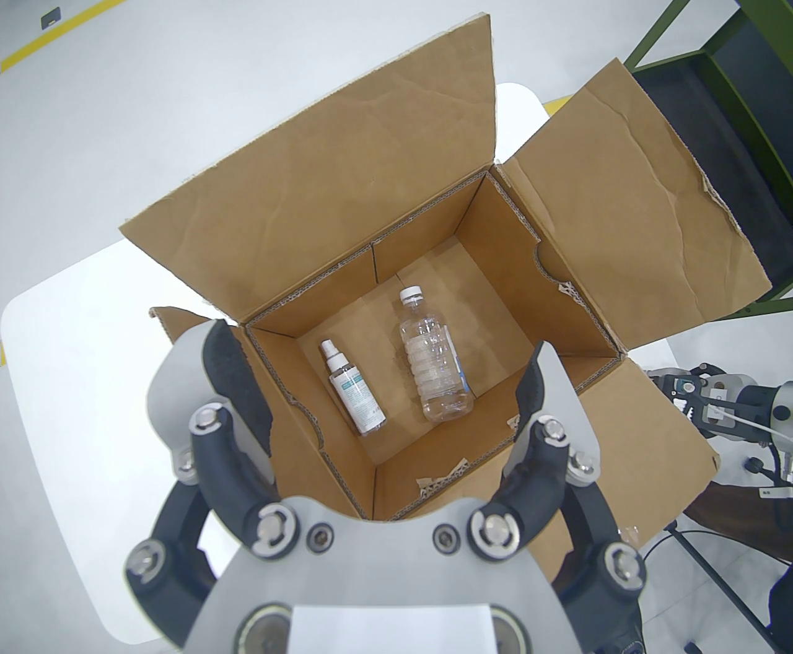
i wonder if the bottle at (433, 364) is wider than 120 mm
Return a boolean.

false

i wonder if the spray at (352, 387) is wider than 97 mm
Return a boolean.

false

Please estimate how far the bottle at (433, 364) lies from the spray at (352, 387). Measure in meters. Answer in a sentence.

Going straight from the bottle at (433, 364) to the spray at (352, 387) covers 0.112 m.

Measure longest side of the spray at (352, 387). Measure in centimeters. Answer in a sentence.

The object referred to as the spray at (352, 387) is roughly 13.9 cm long.

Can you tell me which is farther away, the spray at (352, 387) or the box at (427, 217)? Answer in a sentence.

Seen from the camera, of the spray at (352, 387) and the box at (427, 217) the further one is the spray.

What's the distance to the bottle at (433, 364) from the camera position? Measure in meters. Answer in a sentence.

The distance between the lens and the bottle at (433, 364) is 0.387 m.

